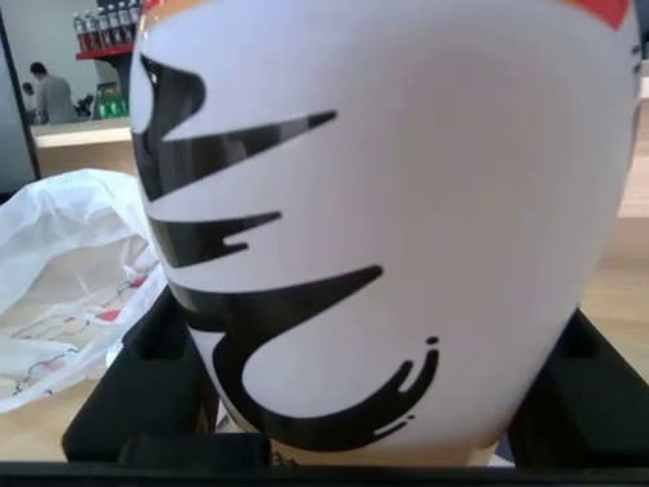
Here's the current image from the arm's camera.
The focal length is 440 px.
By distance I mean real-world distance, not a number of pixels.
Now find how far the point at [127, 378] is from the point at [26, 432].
approximately 37.9cm
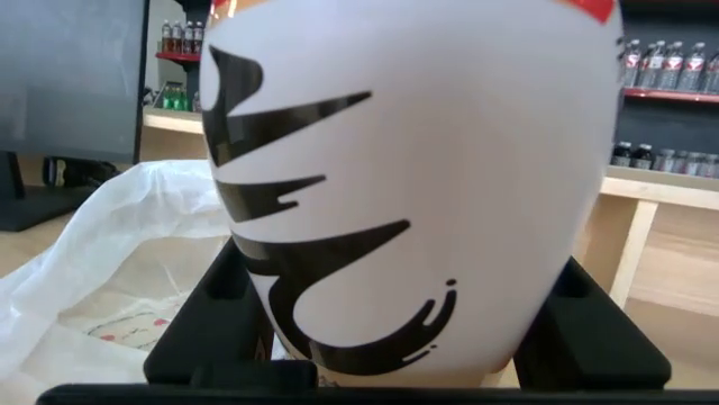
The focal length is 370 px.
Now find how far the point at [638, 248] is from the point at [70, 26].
approximately 87.5cm
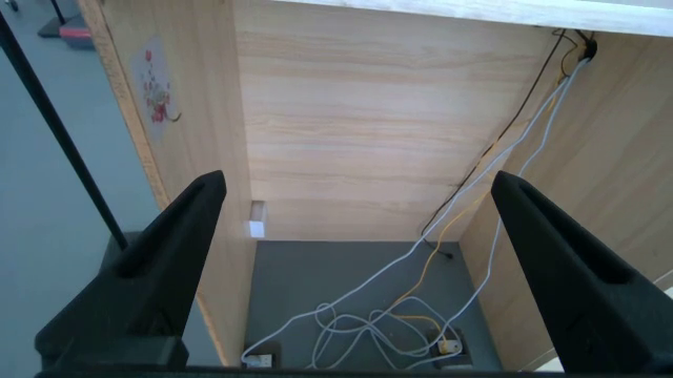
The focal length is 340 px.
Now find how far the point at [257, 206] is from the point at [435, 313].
approximately 65.1cm
